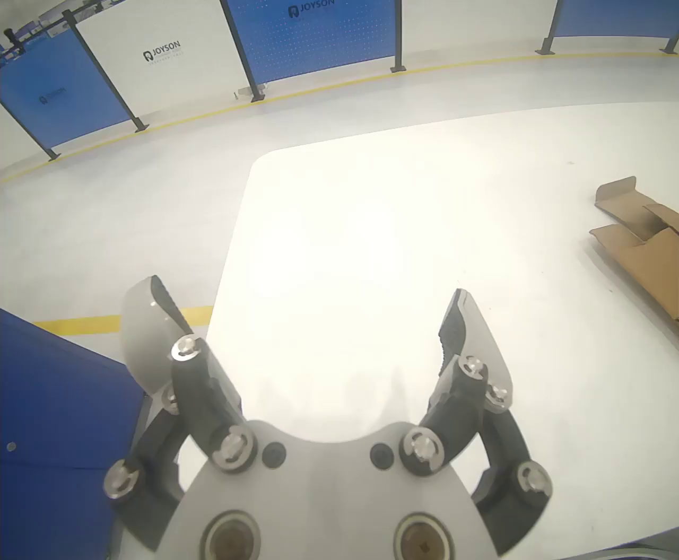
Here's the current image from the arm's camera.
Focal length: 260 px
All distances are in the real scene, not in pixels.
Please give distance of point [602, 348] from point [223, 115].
about 11.1ft
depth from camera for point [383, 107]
about 6.9ft
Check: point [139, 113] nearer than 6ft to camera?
nope
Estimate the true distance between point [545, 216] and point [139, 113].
about 13.2ft
